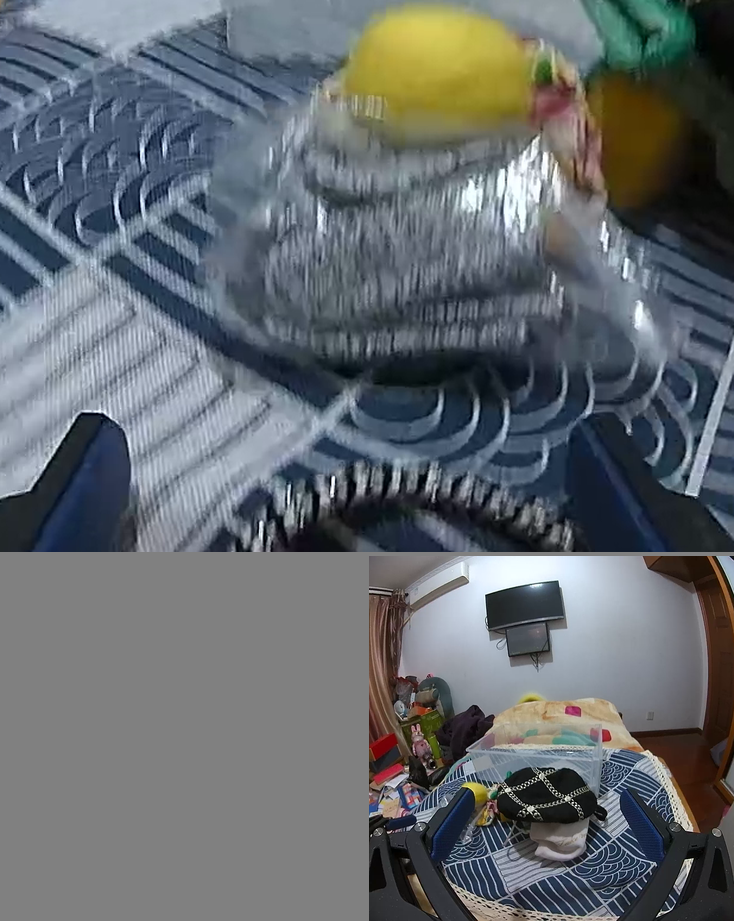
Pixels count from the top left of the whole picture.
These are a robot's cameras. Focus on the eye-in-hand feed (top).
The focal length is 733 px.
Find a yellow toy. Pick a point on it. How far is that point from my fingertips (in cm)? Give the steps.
Where the fingertips would meet: at (349, 427), depth ~ 13.1 cm
Yellow toy: at (438, 75), depth ~ 17.1 cm
Ahead = object depth - fingertip depth = 17.1 - 13.1 = 4.0 cm
Right of the fingertips ~ 2.1 cm
Down from the fingertips ~ -7.3 cm
Total distance = sqrt(ahead**2 + right**2 + down**2) = sqrt(4.0**2 + 2.1**2 + (-7.3)**2) = 8.6 cm
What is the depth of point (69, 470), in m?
0.095
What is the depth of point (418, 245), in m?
0.151
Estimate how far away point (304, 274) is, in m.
0.152
